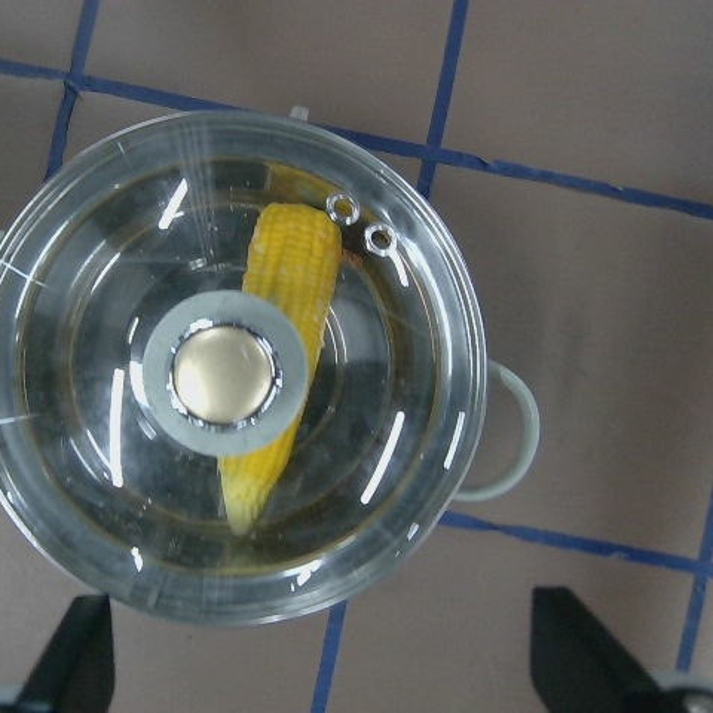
(1) What is the projected distance from the fingertips to the corn at (294, 259) along the approach direction?
Solution: 20.6 cm
(2) In the wrist-mounted camera's frame, is an up or a down shift needed to point at the corn at (294, 259)?
Solution: up
(3) How far ahead of the fingertips, in the direction they point, is the lid at (116, 385)?
Solution: 25.5 cm
(4) Left of the end effector or right of it, where's the lid at (116, 385)?
Solution: left
